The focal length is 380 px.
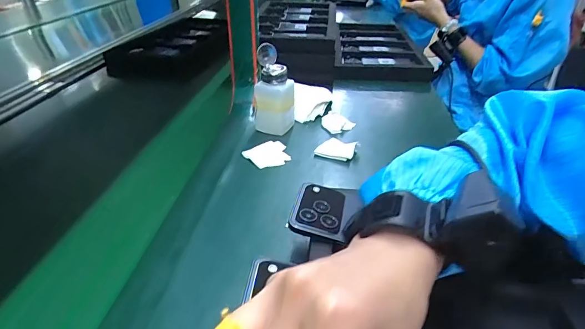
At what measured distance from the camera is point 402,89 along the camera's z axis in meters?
0.771

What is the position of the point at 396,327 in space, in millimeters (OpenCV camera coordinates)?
(48, 75, 178)

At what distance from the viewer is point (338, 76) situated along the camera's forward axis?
31.78 inches

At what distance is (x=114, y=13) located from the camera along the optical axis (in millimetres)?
2164

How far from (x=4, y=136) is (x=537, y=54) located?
205.0 cm

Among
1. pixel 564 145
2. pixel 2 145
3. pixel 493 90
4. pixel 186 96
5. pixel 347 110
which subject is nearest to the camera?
pixel 564 145

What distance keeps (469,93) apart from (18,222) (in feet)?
6.675

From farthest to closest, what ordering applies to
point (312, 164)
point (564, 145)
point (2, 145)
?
point (2, 145), point (312, 164), point (564, 145)

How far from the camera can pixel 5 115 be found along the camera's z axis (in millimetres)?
717

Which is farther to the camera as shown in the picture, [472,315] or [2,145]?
[2,145]

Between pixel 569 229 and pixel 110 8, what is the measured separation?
7.966ft

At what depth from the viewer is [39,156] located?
1857 mm

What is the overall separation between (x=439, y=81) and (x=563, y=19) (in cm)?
28.8

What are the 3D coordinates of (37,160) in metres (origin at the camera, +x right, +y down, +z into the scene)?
(-1.234, -0.017, 1.860)

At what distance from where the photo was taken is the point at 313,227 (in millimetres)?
357

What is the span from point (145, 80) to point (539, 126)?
94.5cm

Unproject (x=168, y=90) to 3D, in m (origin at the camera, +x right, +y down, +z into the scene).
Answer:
(-0.337, -0.201, 1.045)

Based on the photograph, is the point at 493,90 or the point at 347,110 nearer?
the point at 347,110

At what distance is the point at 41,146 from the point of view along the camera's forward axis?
1.836 m

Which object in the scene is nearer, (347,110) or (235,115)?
(235,115)

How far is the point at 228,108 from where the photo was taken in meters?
0.663

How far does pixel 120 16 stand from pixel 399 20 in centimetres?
155.2

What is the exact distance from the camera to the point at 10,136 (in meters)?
1.752
